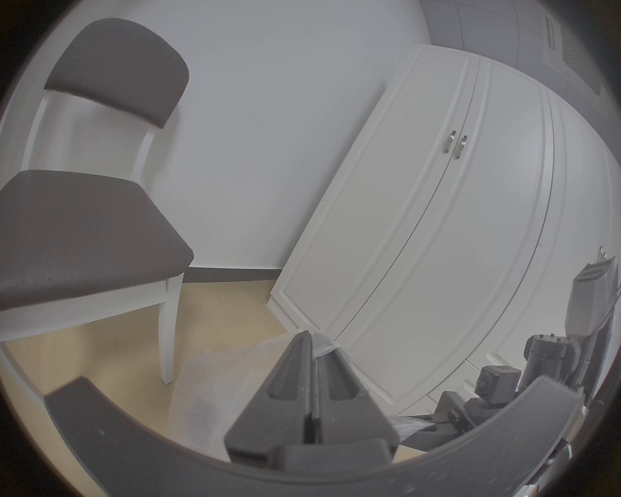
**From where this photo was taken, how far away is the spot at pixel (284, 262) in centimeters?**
115.2

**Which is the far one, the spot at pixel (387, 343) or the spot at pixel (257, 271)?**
spot at pixel (257, 271)

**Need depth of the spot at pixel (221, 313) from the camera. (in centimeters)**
66.3

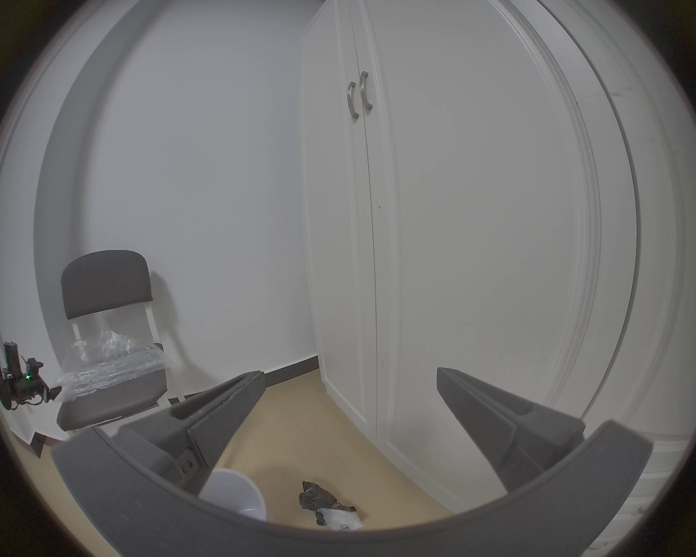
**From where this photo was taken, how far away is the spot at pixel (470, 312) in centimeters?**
23.4

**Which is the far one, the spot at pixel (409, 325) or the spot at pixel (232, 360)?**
spot at pixel (232, 360)

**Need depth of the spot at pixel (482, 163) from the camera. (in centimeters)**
18.0

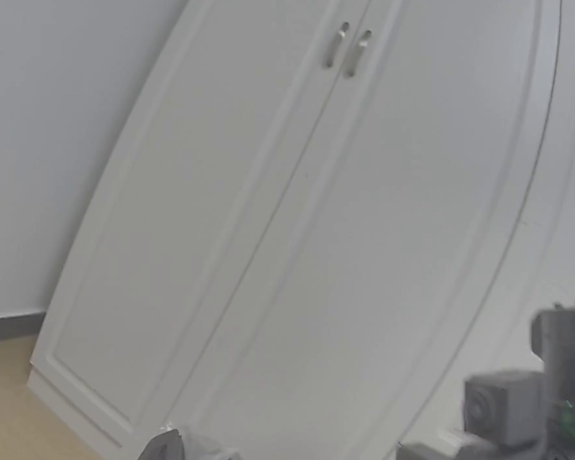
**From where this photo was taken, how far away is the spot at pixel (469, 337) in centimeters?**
56.2

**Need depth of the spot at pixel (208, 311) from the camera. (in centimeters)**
62.0

